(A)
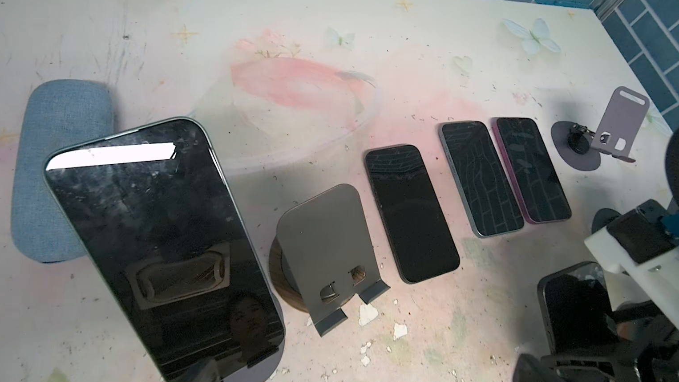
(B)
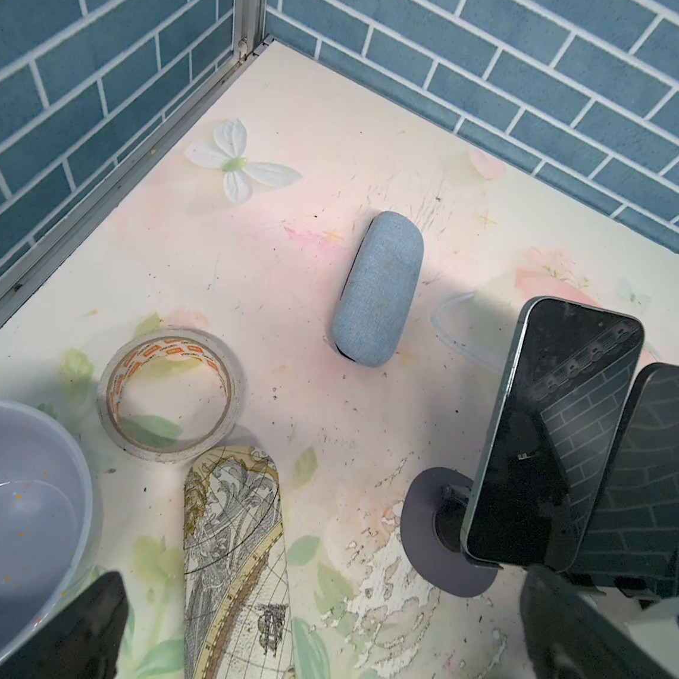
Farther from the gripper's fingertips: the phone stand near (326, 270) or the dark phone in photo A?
the dark phone
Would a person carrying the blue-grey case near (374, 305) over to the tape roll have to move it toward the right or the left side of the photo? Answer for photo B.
left
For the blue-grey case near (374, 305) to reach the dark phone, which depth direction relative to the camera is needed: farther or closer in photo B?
closer
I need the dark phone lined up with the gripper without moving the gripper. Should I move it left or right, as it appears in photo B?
left
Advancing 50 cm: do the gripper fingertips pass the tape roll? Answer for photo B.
yes
